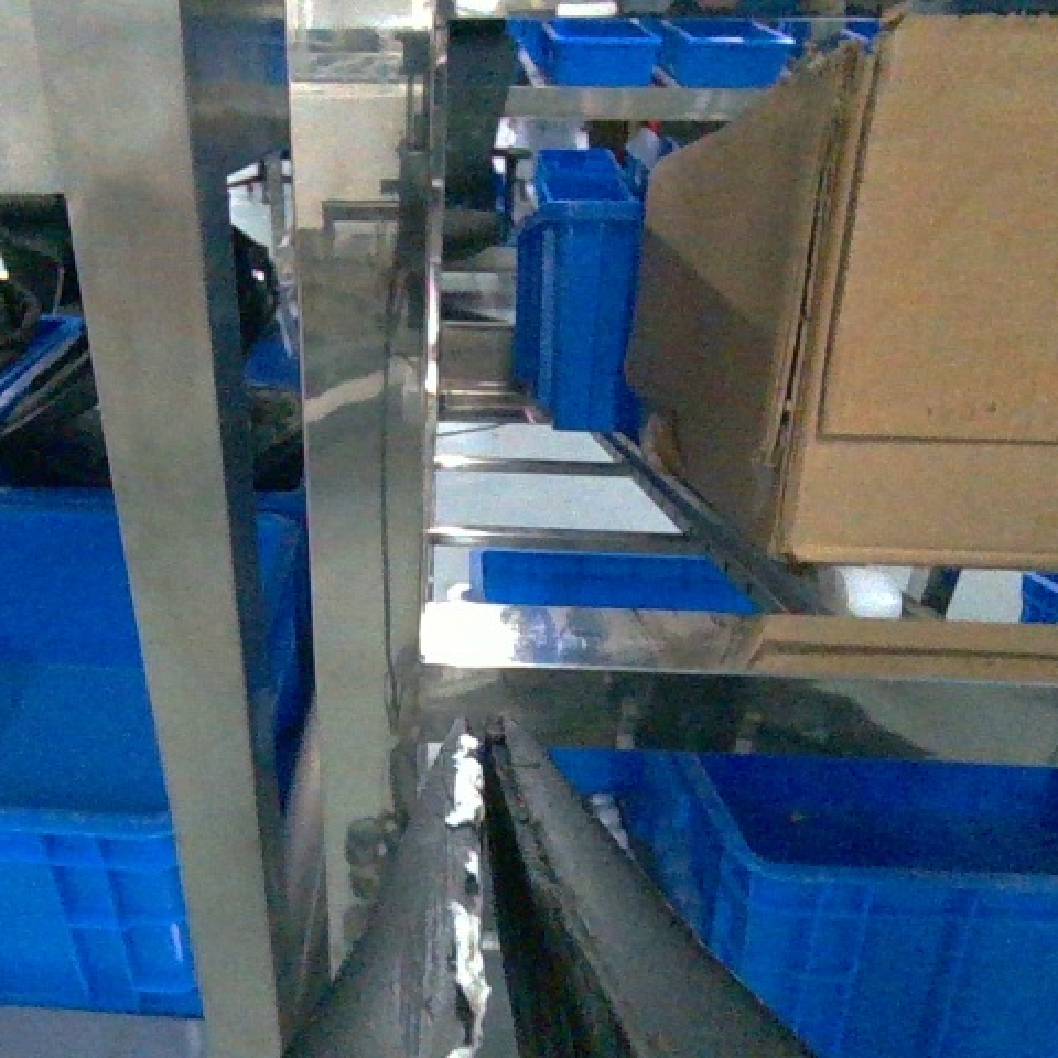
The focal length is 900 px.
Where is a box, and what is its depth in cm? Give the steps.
Location: (858, 373)
Edge pixels: (856, 49), (856, 563)
Size in the image = 563 - 49 = 514 px
Physical size ~ 18.7 cm
Distance = focal length * physical size / size in the image = 900 * 18.7 / 514 = 32.7 cm
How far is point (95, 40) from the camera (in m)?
0.22
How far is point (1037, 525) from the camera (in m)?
0.35
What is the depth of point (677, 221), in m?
0.54
